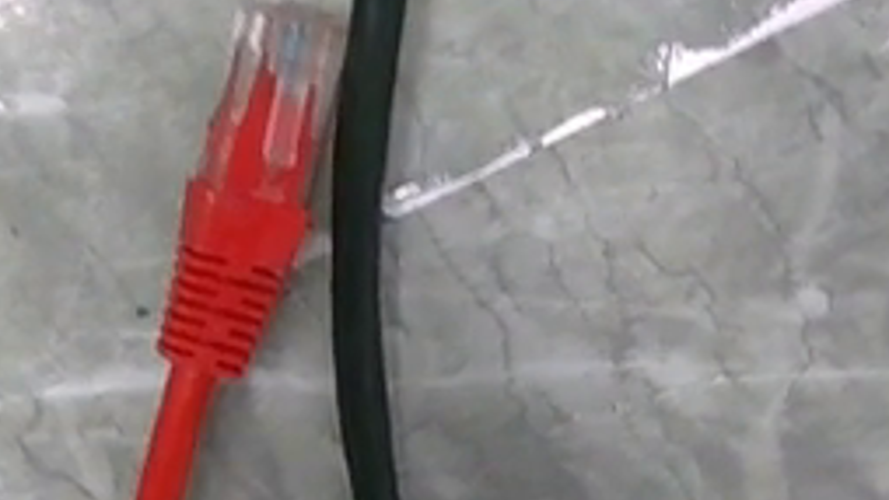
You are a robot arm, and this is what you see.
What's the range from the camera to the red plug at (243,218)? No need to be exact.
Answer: About 16 centimetres from the camera.
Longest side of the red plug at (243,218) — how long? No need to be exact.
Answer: 4 centimetres.
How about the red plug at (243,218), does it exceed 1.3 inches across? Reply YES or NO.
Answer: NO
